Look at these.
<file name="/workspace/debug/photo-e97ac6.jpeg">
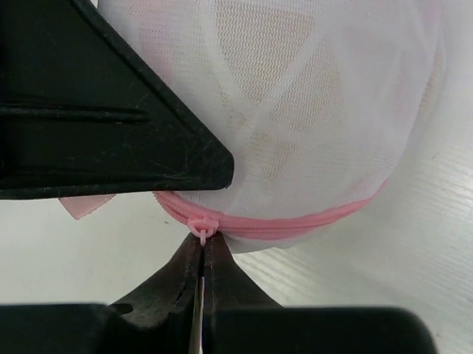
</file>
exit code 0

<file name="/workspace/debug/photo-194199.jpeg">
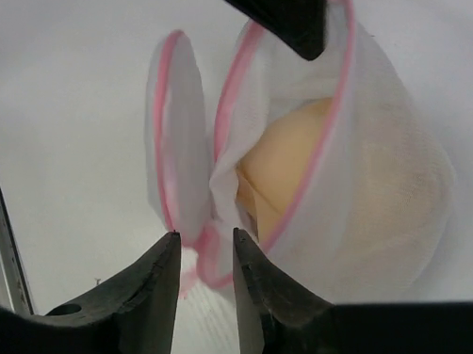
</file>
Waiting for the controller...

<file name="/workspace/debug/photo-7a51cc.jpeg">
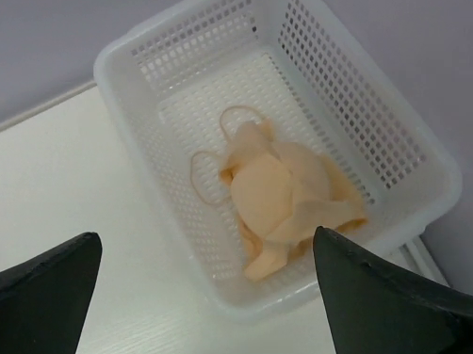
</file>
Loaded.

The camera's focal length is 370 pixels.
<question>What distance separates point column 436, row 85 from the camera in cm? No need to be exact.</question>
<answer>32</answer>
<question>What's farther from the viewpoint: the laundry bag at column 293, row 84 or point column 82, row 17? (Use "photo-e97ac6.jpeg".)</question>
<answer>laundry bag at column 293, row 84</answer>
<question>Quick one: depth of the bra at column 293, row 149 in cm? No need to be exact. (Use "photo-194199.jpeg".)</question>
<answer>27</answer>
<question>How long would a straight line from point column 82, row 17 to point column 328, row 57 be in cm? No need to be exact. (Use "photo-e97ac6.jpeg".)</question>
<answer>8</answer>
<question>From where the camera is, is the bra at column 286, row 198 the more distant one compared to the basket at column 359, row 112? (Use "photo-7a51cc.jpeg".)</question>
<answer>nope</answer>
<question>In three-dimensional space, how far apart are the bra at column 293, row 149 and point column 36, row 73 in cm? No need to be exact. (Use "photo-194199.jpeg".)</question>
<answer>39</answer>
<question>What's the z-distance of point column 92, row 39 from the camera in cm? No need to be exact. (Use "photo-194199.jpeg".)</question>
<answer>47</answer>
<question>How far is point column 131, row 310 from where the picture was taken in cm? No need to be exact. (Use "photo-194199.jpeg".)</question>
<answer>7</answer>
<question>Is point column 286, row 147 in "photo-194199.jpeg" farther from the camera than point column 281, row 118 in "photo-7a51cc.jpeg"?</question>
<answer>nope</answer>
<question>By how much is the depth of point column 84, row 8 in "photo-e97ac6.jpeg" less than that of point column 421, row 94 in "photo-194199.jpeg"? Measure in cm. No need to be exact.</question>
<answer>21</answer>
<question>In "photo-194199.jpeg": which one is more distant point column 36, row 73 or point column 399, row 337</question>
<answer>point column 36, row 73</answer>
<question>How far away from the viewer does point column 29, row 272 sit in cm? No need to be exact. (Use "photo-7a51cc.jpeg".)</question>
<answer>10</answer>
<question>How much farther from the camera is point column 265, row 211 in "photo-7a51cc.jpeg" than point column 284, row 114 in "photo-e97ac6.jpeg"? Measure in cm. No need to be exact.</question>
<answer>24</answer>
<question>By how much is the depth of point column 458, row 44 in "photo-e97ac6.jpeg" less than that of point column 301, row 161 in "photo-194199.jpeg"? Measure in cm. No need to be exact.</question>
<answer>6</answer>
